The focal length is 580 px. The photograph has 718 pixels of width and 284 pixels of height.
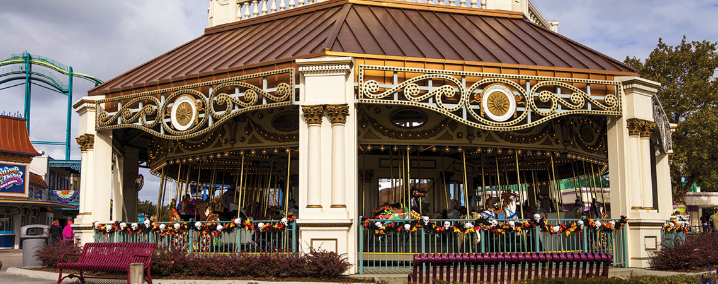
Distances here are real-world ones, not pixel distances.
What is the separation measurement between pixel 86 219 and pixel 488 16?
14063mm

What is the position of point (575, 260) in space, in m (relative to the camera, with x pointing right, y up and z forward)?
(4.17, -2.27, 11.25)

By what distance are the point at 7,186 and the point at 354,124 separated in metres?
29.5

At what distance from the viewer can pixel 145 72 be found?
18766 millimetres

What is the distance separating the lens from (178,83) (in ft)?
52.2

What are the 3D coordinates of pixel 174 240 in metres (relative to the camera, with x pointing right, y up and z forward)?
(-4.74, -2.51, 14.99)

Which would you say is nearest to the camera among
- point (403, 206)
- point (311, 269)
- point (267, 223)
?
point (311, 269)

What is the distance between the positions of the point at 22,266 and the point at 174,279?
8303 mm

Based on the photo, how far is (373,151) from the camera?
19750 mm

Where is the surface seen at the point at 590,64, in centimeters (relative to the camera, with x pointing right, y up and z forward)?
(648, 218, 1636)

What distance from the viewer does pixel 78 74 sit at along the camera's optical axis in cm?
5278

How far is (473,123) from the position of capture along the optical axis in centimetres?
1454

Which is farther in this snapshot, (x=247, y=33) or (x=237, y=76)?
(x=247, y=33)

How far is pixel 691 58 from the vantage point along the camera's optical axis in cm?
3619

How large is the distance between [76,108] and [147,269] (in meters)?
8.31

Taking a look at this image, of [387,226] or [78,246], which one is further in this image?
[78,246]

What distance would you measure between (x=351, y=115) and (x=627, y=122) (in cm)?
740

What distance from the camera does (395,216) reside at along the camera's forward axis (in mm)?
15805

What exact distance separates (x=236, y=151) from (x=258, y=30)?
4206mm

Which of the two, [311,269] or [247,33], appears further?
[247,33]

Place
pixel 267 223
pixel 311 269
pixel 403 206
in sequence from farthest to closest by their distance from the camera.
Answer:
1. pixel 403 206
2. pixel 267 223
3. pixel 311 269

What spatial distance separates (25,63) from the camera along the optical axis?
162ft

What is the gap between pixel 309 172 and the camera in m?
13.3
